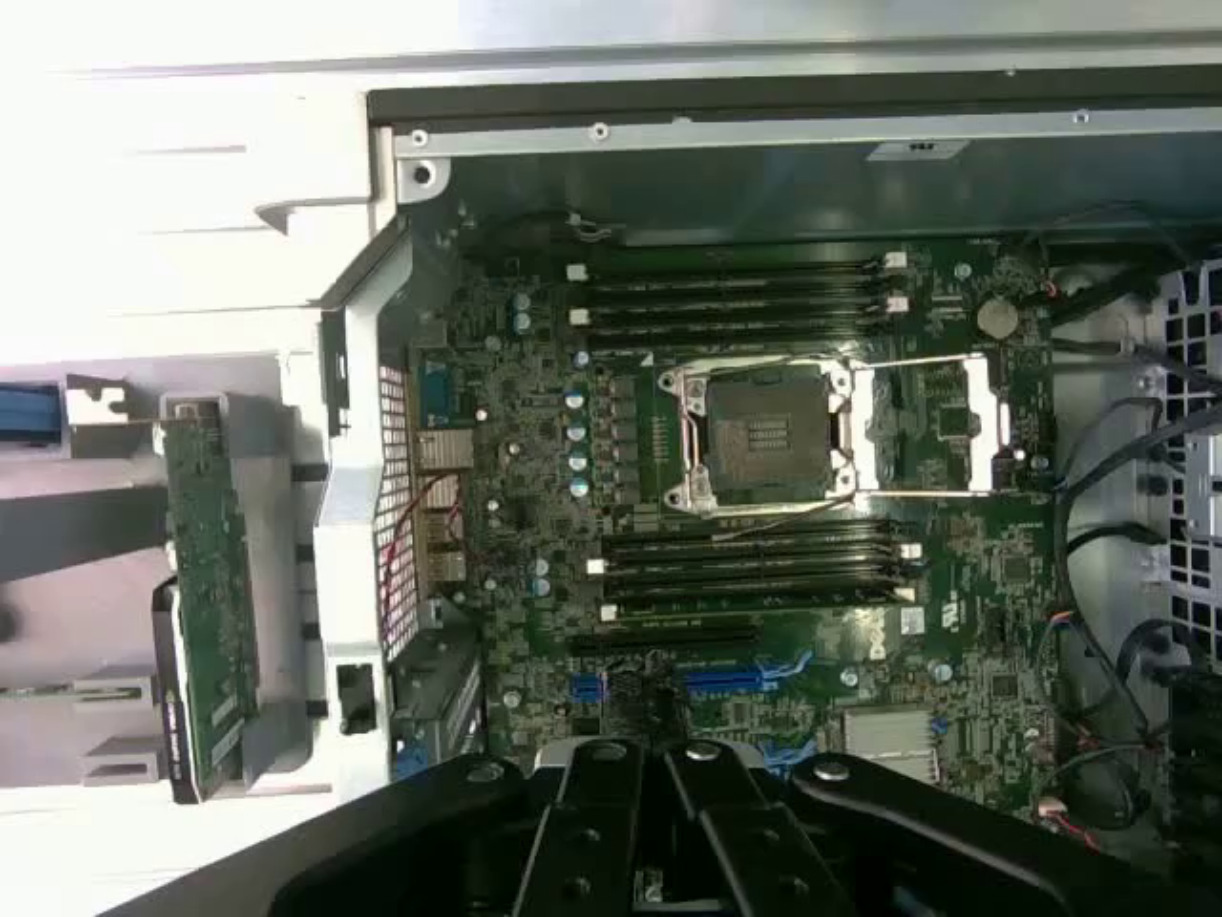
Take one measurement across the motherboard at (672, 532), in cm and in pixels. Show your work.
True size ≈ 29.9 cm
Endpoints: (428, 537), (1047, 525)
Size in the image = √((1047 - 428)² + (537 - 525)²) = 619 px
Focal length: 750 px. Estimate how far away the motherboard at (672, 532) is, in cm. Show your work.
Distance = focal length × true size / size in the image = 750 × 29.9 / 619 = 36.2 cm
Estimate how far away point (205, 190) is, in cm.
36.8
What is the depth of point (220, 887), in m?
0.08
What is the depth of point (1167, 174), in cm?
27.2
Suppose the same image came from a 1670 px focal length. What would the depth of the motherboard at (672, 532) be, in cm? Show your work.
Distance = focal length × true size / size in the image = 1670 × 29.9 / 619 = 80.7 cm
